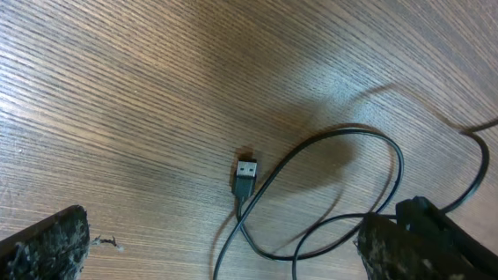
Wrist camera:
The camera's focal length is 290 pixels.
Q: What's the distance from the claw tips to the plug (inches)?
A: The straight-line distance between the gripper tips and the plug is 3.9 inches.
